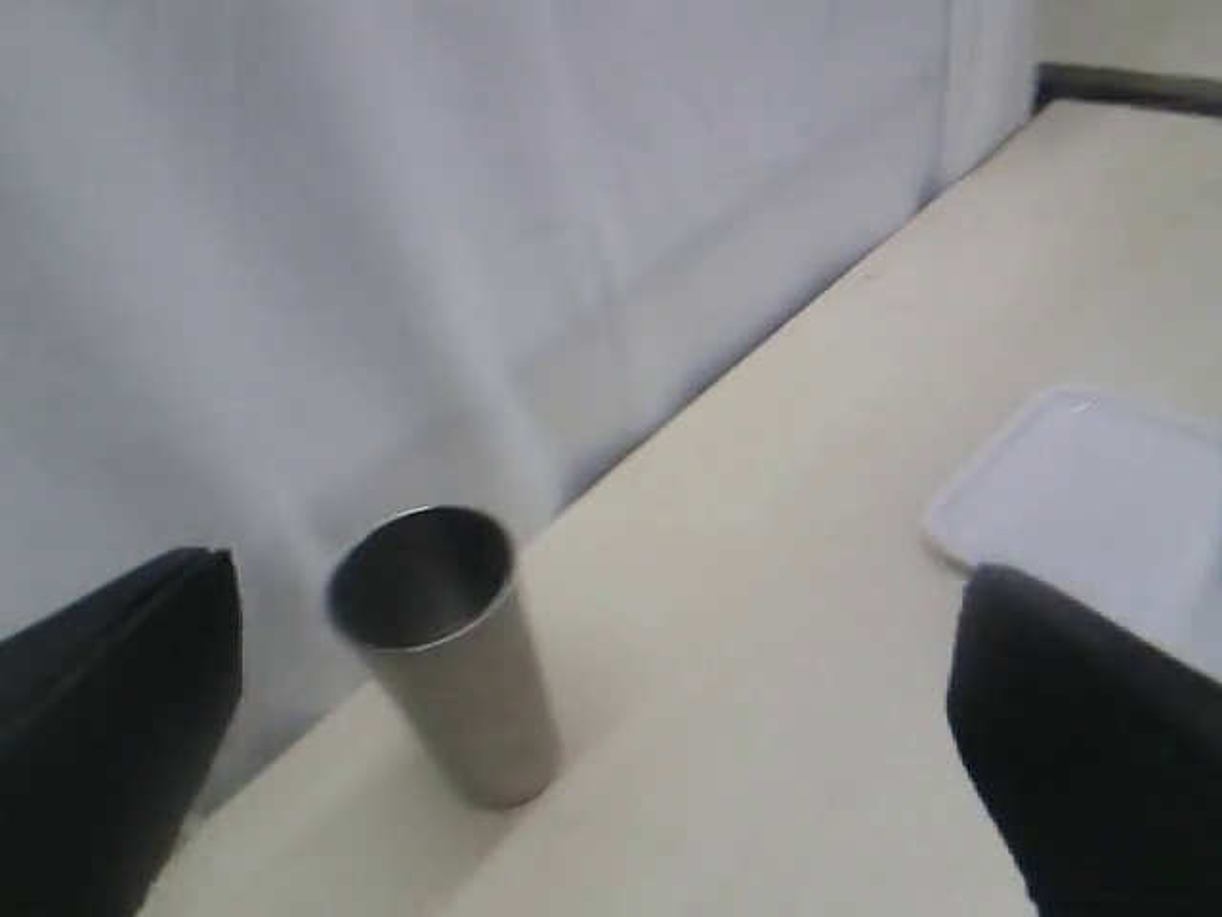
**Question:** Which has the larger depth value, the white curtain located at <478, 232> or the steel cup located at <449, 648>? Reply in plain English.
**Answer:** Between the white curtain located at <478, 232> and the steel cup located at <449, 648>, the object deeper in the scene is the white curtain.

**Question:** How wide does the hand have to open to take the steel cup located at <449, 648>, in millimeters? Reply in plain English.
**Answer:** The width across the steel cup located at <449, 648> works out to 69 millimeters.

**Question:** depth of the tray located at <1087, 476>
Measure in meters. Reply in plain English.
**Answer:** The tray located at <1087, 476> sits 0.590 meters from the camera.

